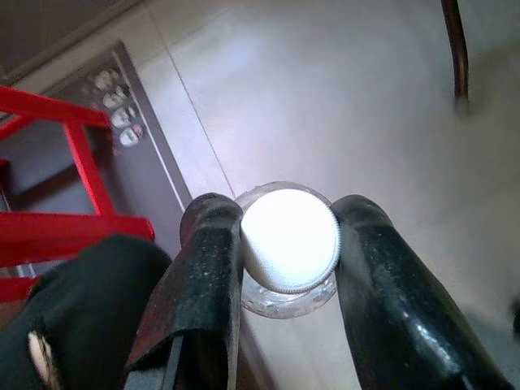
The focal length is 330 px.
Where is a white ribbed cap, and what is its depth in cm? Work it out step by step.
Pixel: (289, 227)
Edge pixels: (290, 189), (290, 292)
Size in the image = 292 - 189 = 103 px
True size: about 2.7 cm
Depth = focal length * true size / size in the image = 330 * 2.7 / 103 = 8.7 cm
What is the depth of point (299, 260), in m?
0.083
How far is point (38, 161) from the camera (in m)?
0.839
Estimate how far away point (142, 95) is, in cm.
77.9
